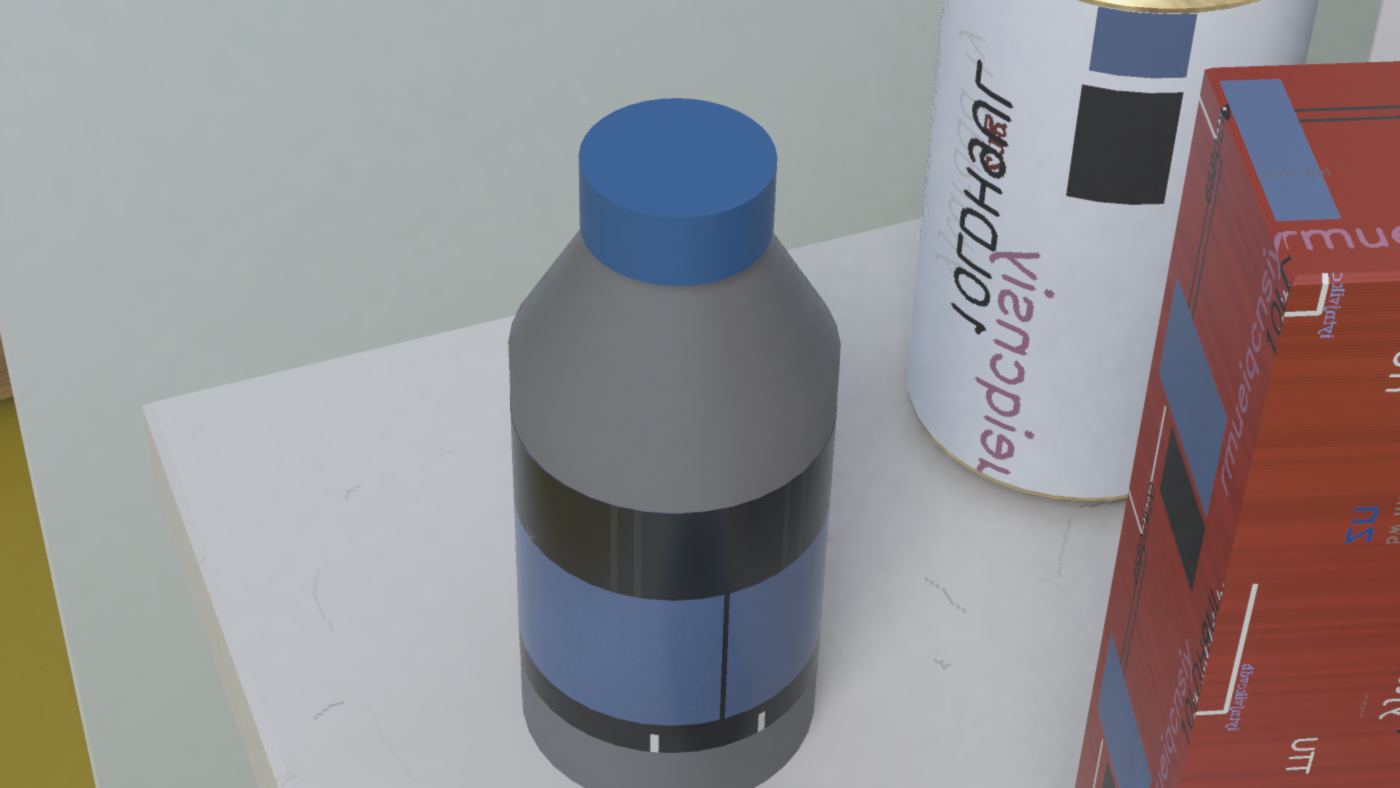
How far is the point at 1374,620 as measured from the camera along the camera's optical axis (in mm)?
313

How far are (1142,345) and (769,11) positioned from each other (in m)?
0.373

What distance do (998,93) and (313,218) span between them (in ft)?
1.309

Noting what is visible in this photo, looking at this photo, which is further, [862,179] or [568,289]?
[862,179]

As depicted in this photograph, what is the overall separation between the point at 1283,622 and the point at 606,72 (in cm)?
53.7

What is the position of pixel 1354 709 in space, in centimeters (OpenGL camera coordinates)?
(8.1, -3.9, -32.4)

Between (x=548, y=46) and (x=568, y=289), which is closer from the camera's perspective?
(x=568, y=289)

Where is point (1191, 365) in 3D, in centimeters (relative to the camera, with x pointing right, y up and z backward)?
(6.0, 0.3, -31.7)

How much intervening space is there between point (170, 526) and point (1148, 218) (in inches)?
8.29

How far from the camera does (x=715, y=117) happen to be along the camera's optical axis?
0.401m

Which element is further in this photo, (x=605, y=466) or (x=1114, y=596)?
(x=605, y=466)

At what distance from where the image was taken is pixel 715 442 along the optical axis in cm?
39.8

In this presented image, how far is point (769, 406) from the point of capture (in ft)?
1.316

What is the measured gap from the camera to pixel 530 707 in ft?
1.513

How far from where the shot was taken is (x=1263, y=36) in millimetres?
442

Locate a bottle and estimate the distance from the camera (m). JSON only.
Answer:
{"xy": [672, 463], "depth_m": 0.399}

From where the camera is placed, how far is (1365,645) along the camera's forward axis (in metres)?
0.316

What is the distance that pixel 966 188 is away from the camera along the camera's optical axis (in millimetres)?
476
